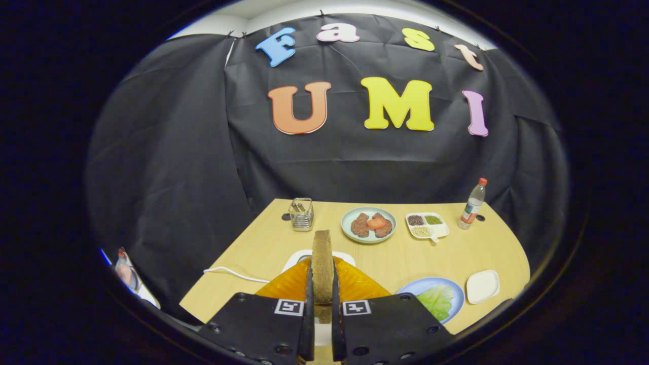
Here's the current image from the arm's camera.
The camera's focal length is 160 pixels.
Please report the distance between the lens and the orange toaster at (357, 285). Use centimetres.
8.9 centimeters.
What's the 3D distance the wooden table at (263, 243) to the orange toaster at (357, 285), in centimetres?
52.8 centimeters.
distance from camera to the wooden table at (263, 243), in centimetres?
52.3 centimeters.
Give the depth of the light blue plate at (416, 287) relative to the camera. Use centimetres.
28.7 centimeters.
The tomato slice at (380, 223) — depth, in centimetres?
56.8 centimeters.
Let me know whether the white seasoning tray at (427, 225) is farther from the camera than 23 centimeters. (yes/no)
Yes.
